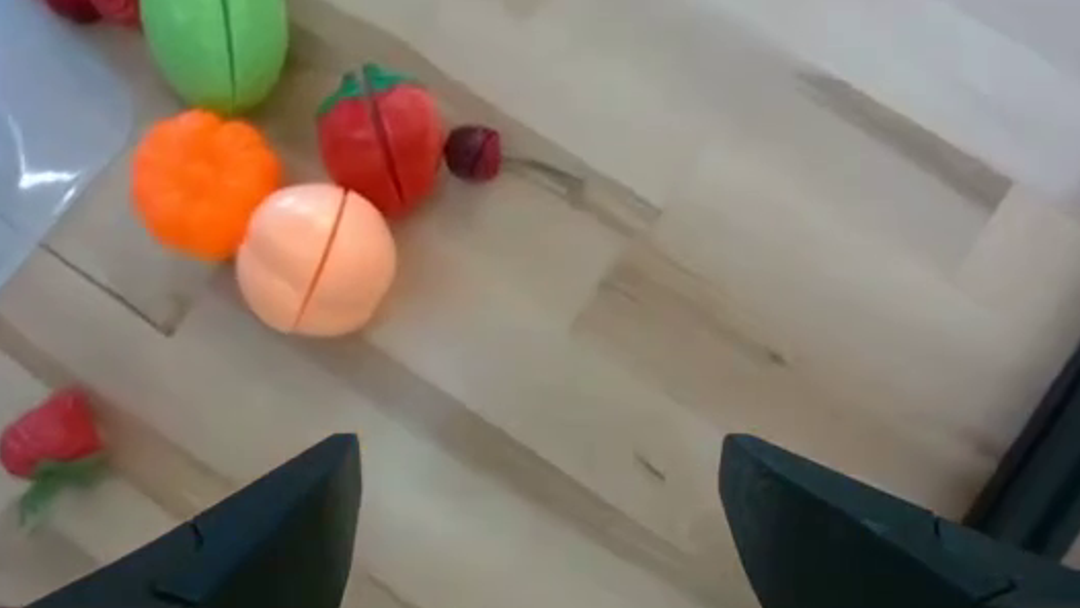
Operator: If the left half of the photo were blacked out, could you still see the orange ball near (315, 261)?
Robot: No.
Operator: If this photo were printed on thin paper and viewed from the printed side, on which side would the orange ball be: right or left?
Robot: Left.
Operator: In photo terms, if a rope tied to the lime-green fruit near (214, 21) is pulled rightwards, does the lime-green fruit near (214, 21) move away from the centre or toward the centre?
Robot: Toward the centre.
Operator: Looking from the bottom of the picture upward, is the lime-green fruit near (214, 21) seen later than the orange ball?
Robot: Yes.
